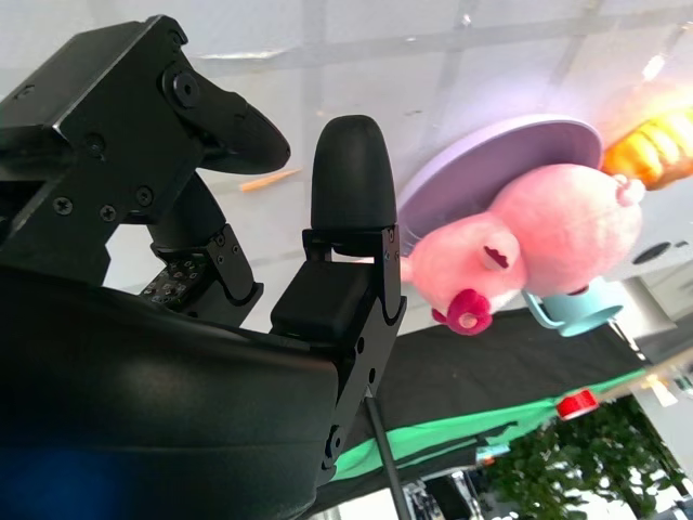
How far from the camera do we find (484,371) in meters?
0.972

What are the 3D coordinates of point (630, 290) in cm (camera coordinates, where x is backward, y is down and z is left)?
(-199.9, 13.2, -132.9)

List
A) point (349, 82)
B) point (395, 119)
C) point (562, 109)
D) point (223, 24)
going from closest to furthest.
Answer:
point (223, 24)
point (349, 82)
point (395, 119)
point (562, 109)

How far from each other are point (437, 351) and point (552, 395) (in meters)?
0.289

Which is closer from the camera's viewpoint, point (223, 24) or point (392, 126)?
point (223, 24)

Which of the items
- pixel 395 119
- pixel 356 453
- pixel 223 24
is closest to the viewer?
pixel 223 24

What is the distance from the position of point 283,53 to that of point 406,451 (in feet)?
3.121

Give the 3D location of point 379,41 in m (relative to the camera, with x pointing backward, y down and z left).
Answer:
(-0.231, -0.120, -0.016)

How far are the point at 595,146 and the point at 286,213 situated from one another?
246mm

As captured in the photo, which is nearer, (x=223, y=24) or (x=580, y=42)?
(x=223, y=24)

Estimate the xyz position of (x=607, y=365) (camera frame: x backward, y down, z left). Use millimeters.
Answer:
(-1048, 254, -640)

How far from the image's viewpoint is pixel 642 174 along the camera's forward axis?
14.44 inches

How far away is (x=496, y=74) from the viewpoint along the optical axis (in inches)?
10.96

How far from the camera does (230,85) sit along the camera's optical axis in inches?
8.74

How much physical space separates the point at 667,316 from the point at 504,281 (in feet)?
7.024

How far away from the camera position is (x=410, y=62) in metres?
0.250

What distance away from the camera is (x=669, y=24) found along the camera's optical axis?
29.1 centimetres

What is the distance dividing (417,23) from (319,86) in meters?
0.062

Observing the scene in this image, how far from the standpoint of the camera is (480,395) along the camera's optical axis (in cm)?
94.2

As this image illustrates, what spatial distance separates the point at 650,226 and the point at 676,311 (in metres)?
1.763

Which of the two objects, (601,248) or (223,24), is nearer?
(223,24)

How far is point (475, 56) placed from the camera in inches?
10.29

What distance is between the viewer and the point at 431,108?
28.6cm
